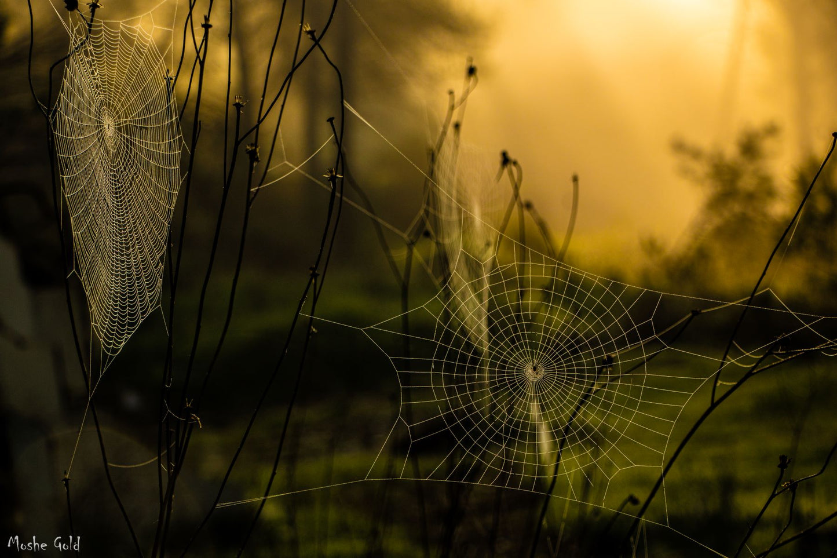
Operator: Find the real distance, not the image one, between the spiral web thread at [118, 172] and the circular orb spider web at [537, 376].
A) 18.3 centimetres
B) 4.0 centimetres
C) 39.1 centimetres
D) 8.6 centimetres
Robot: C)
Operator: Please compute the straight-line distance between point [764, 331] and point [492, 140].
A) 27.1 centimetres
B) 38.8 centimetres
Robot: A)
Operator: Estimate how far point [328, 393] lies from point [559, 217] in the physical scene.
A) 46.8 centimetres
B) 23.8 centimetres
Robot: B)
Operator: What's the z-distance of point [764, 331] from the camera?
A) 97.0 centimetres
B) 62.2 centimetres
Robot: B)
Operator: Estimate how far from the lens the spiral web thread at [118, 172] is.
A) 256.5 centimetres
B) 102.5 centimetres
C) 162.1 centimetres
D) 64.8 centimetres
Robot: D)
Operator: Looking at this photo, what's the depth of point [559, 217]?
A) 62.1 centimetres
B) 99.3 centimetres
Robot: A)
